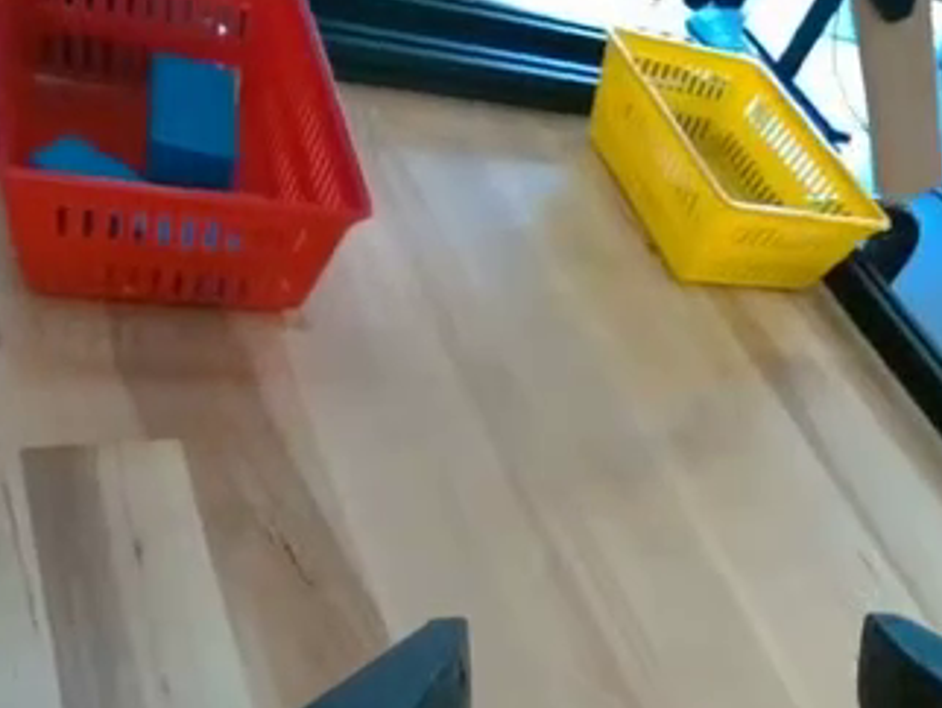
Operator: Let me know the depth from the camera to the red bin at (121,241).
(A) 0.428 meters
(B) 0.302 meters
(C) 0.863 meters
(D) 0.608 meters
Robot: (B) 0.302 meters
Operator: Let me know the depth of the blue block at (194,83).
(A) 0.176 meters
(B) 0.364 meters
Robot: (B) 0.364 meters
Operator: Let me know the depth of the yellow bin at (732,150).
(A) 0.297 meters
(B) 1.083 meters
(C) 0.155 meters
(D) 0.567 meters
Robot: (D) 0.567 meters
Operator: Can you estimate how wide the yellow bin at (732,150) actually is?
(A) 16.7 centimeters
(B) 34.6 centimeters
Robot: (A) 16.7 centimeters
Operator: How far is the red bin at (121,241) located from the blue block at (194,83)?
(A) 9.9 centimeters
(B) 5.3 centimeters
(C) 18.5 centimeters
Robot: (A) 9.9 centimeters
